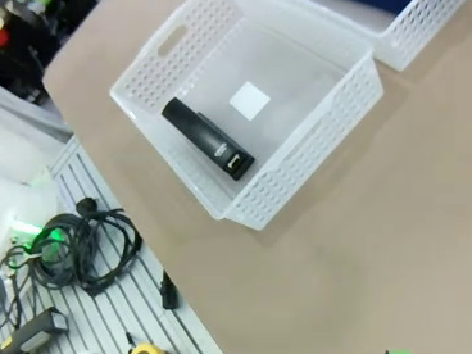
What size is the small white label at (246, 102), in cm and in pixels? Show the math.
True size ≈ 3.9 cm
Opposite edges: (238, 112), (259, 88)
Size in pixels = √((259 - 238)² + (112 - 88)²) = 32 px
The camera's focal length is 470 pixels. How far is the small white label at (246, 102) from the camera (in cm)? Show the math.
Depth = focal length · true size / size in pixels = 470 · 3.9 / 32 = 57.3 cm
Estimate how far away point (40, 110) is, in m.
2.118
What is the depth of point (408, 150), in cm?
41.9
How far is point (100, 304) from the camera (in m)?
0.773
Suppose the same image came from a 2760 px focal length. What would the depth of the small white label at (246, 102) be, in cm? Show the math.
Depth = focal length · true size / size in pixels = 2760 · 3.9 / 32 = 336.4 cm
